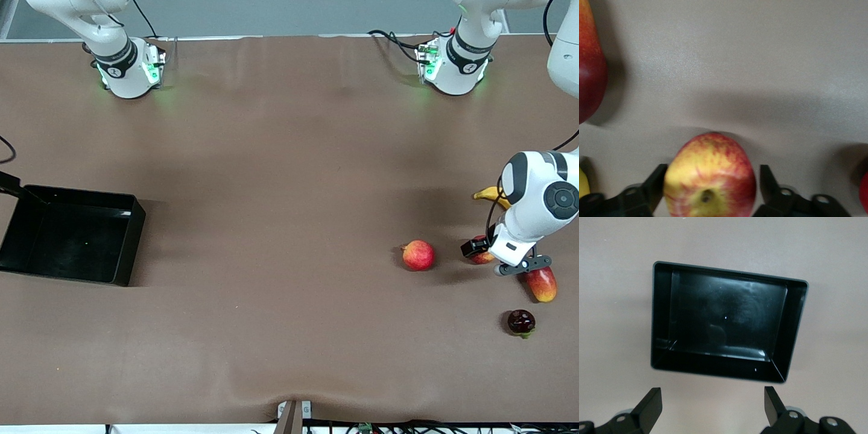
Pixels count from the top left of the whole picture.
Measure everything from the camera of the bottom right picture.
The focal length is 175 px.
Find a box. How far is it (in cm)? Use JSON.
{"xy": [728, 272], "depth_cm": 36.9}
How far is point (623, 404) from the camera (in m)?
0.55
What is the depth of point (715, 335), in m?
0.49
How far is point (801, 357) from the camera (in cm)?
50.0
